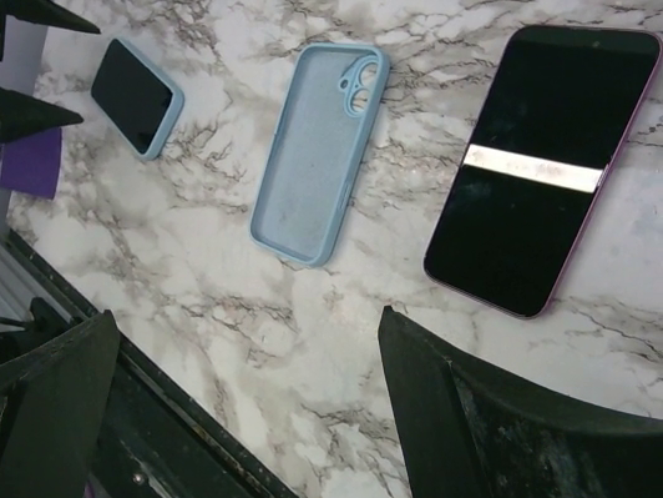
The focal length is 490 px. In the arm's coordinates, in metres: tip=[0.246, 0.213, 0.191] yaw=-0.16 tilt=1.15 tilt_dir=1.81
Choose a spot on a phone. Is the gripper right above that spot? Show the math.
Phone: at (567, 89)
Spot straight below the gripper: (456, 322)
Gap right in the image ≈ 0.068 m
Gap up in the image ≈ 0.114 m
Image right, in the arm's axes = (cos(yaw), sin(yaw)) = (cos(-0.16), sin(-0.16)) = (0.987, -0.159)
Image up, in the arm's axes = (-sin(yaw), cos(yaw)) = (0.159, 0.987)
Move = gap right × image right + gap up × image up = 0.068 × (0.987, -0.159) + 0.114 × (0.159, 0.987) = (0.085, 0.102) m
Target = tip + move = (0.246, 0.213) + (0.085, 0.102) = (0.331, 0.315) m
Length of the move = √(0.085² + 0.102²) = 0.133 m
Lined up (within 0.02 m)? 0.133 ≥ 0.02, so no
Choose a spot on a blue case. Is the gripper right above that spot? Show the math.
Blue case: at (323, 129)
Spot straight below the gripper: (456, 322)
Gap right in the image ≈ -0.083 m
Gap up in the image ≈ 0.136 m
Image right, in the arm's axes = (cos(yaw), sin(yaw)) = (cos(-0.16), sin(-0.16)) = (0.987, -0.159)
Image up, in the arm's axes = (-sin(yaw), cos(yaw)) = (0.159, 0.987)
Move = gap right × image right + gap up × image up = -0.083 × (0.987, -0.159) + 0.136 × (0.159, 0.987) = (-0.060, 0.147) m
Target = tip + move = (0.246, 0.213) + (-0.060, 0.147) = (0.186, 0.360) m
Length of the move = √((-0.060)² + 0.147²) = 0.159 m
Lined up (within 0.02 m)? 0.159 ≥ 0.02, so no
